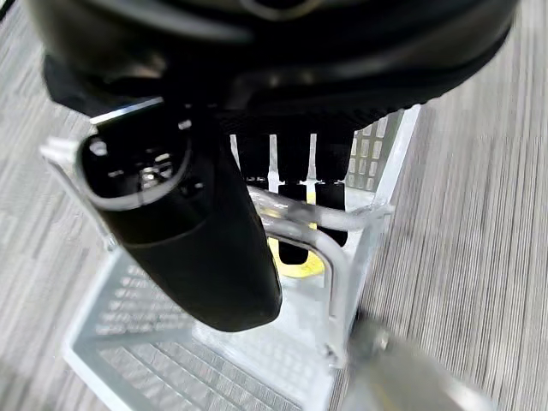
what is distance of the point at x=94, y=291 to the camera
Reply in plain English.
Maybe 313mm.
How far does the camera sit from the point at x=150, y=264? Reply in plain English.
I'd say 65mm.
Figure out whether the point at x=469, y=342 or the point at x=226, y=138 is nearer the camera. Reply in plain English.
The point at x=226, y=138.
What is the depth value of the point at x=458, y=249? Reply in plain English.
Maybe 535mm.
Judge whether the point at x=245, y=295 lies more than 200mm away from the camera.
No.
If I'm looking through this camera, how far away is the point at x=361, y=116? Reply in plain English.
About 68mm from the camera.
